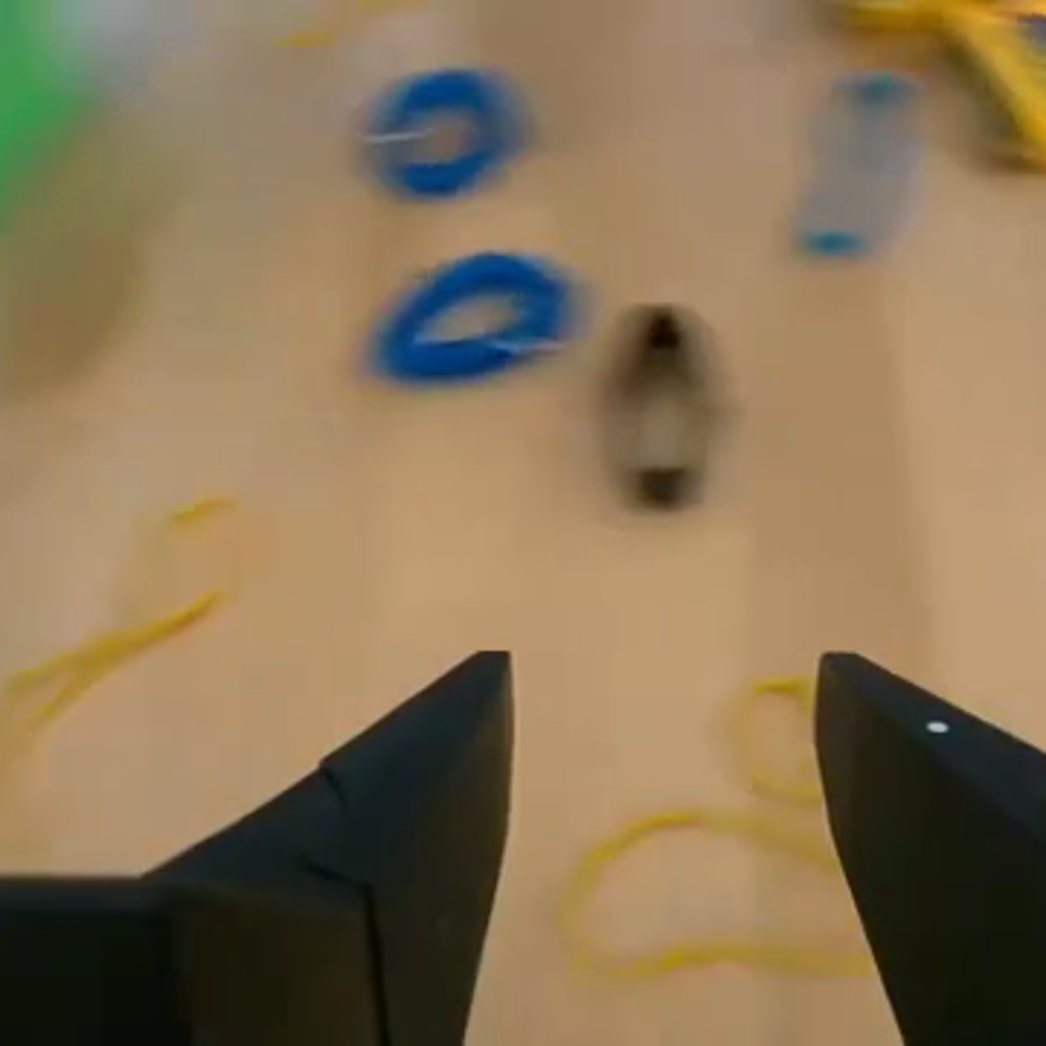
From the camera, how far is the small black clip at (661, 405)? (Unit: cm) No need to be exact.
About 26 centimetres

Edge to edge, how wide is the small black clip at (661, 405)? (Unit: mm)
About 29 millimetres

